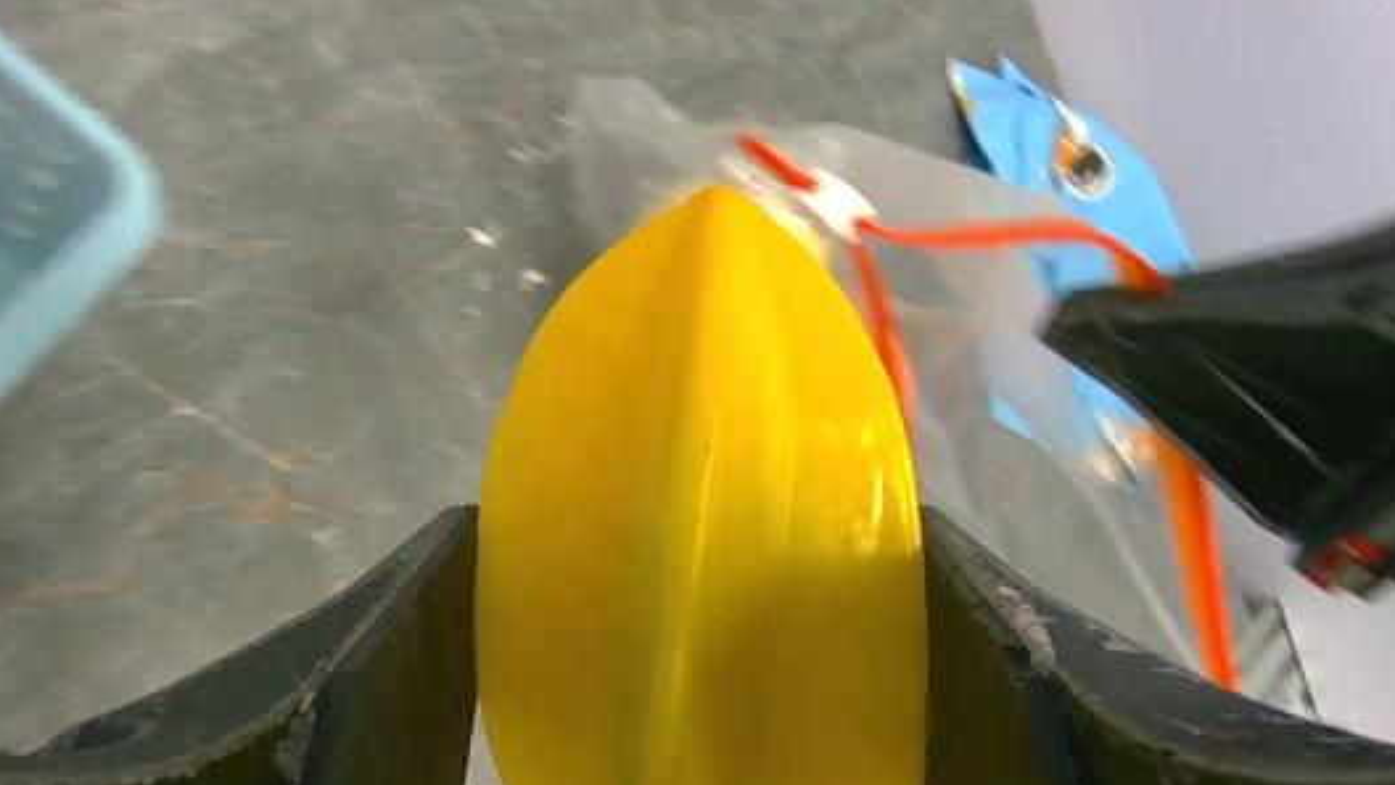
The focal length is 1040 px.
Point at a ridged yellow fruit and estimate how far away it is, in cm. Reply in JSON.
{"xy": [701, 593], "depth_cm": 10.5}
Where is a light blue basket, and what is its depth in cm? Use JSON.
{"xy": [1, 204], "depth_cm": 26.5}
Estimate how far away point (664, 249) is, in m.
0.12
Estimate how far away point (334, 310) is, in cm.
34.7
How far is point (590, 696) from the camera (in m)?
0.11
